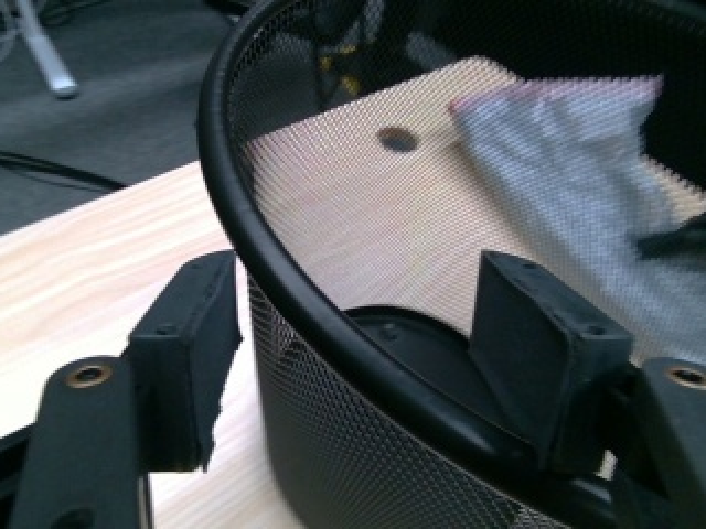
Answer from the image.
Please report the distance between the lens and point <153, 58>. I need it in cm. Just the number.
170.1
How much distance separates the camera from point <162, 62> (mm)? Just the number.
1695
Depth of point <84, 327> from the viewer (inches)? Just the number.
14.3
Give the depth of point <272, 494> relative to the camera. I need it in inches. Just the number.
12.3
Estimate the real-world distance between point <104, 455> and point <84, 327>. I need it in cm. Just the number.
36.1
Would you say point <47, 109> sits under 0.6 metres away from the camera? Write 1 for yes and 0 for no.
0
